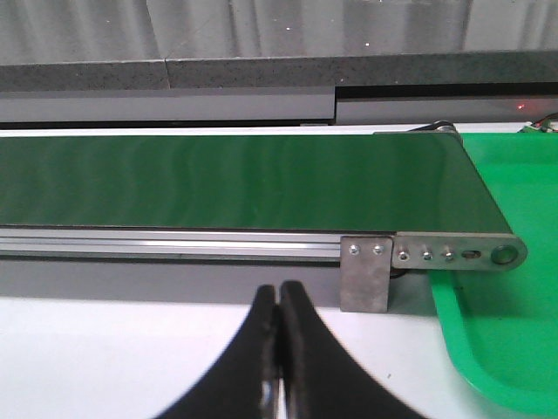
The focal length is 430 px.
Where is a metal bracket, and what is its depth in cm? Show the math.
Pixel: (364, 255)
Endpoints: (341, 273), (389, 274)
Size in the image = √((389 - 341)² + (274 - 273)²) = 48 px
Actual size ≈ 3.2 cm
Depth = focal length × actual size / size in the image = 430 × 3.2 / 48 = 28.7 cm
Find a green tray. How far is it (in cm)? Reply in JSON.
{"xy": [499, 318], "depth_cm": 29.9}
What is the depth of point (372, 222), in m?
0.291
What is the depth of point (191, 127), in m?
0.628
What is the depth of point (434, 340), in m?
0.292
